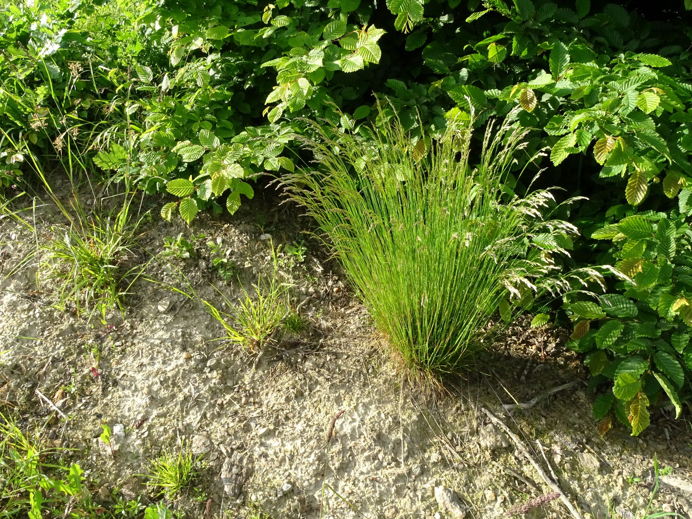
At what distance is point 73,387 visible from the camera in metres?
2.22

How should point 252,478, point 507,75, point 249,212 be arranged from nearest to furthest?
point 252,478 < point 507,75 < point 249,212

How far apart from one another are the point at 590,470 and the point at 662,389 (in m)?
0.47

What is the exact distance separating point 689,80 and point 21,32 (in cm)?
333

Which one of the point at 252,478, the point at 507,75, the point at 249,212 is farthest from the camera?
the point at 249,212

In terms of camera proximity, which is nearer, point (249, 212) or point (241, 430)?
point (241, 430)

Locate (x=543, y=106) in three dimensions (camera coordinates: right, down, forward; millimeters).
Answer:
(835, -648, 2203)

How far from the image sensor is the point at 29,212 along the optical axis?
109 inches

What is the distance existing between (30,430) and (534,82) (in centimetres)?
240

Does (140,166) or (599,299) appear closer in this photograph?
(599,299)

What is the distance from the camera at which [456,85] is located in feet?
7.69

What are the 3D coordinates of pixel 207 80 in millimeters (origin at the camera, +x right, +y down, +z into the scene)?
(-660, -854, 2509)

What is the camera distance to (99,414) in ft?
7.09

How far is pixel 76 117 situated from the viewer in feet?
8.62

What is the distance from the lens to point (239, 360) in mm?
2380

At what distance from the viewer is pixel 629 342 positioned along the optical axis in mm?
2036

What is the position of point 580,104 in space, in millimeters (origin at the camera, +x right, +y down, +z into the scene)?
(966, -641, 2149)

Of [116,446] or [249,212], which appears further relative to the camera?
[249,212]

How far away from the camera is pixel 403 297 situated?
2.09 metres

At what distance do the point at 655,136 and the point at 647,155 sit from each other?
0.71 ft

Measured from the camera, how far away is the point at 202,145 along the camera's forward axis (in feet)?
7.91

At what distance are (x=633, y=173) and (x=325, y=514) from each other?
1700mm

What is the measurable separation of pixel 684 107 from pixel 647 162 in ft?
0.89
